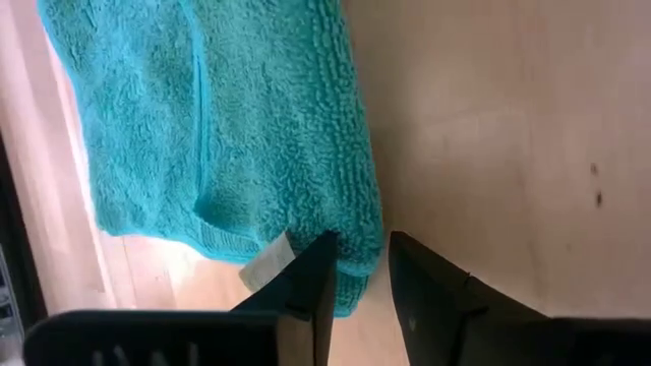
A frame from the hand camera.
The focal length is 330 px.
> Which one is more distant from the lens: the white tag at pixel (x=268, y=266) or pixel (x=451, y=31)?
the white tag at pixel (x=268, y=266)
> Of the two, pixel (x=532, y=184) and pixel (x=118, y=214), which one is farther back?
pixel (x=118, y=214)
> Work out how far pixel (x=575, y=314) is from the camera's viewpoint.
about 3.4 cm
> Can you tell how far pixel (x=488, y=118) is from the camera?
about 9.2 cm
